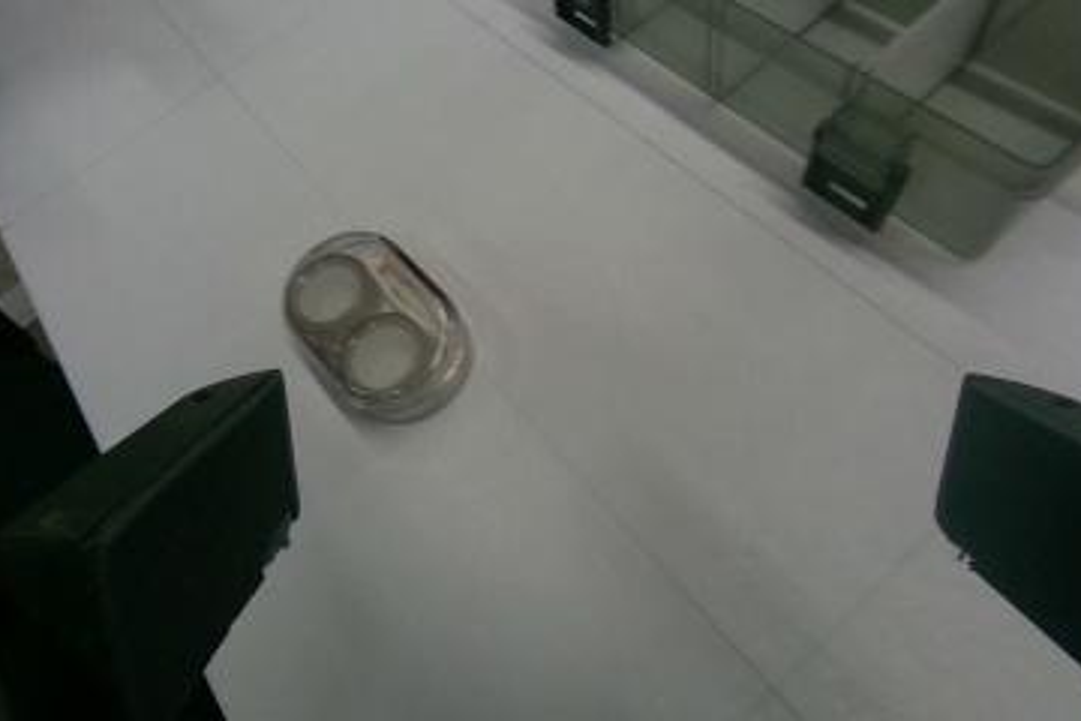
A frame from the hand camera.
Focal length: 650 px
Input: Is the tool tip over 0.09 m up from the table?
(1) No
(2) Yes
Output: (1) No
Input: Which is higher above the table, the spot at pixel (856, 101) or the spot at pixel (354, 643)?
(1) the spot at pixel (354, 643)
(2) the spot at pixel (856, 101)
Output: (2) the spot at pixel (856, 101)
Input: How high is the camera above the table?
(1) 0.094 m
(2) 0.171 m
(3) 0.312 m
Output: (2) 0.171 m
